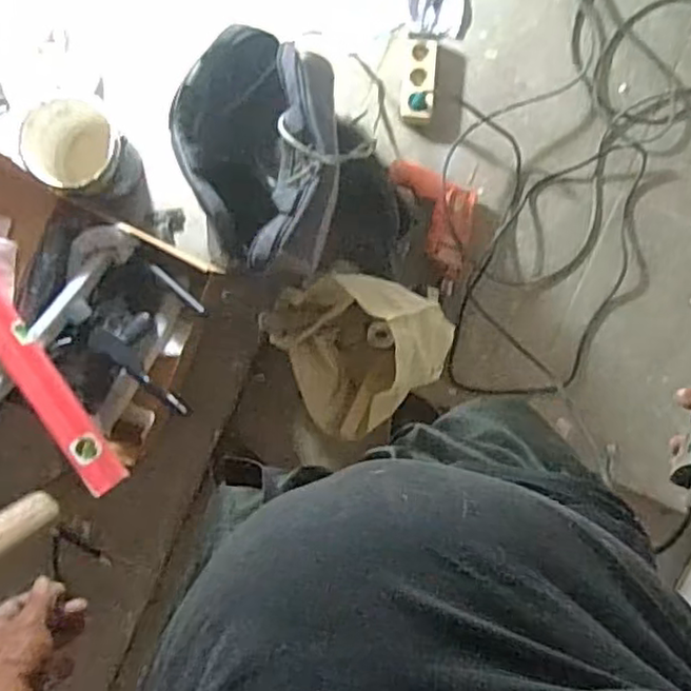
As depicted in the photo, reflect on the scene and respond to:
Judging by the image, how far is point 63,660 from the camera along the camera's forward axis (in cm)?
67.8

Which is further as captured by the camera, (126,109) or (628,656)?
(126,109)

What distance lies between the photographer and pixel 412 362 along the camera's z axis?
113.1 centimetres

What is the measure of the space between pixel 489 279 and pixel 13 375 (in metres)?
0.840

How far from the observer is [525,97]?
4.179 feet

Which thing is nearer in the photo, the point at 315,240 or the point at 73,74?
the point at 315,240

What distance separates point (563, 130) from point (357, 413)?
0.644 meters

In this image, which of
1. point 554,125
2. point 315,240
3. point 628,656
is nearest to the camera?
point 628,656

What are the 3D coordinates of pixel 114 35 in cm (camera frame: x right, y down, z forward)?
(-41.6, -56.0, 127.2)

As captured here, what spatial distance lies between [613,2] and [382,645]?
4.389ft

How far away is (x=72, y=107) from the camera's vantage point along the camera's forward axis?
1.167m

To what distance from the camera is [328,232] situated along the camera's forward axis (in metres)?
1.136

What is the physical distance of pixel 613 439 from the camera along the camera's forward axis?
4.232 ft

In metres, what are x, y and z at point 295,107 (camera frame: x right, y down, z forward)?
(-0.074, -0.354, 1.043)

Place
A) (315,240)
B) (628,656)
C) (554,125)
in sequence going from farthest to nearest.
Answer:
(554,125), (315,240), (628,656)

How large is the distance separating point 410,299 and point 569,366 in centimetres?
35.8

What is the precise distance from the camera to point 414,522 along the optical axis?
348 millimetres

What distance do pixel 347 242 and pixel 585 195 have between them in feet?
1.519

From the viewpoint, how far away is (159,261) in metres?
1.226

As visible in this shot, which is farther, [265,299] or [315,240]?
[265,299]

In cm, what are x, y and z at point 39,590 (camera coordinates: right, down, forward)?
(-27.6, 22.2, 63.9)

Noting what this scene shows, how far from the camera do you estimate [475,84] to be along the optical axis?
1284 millimetres

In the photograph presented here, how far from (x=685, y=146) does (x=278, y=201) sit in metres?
0.787
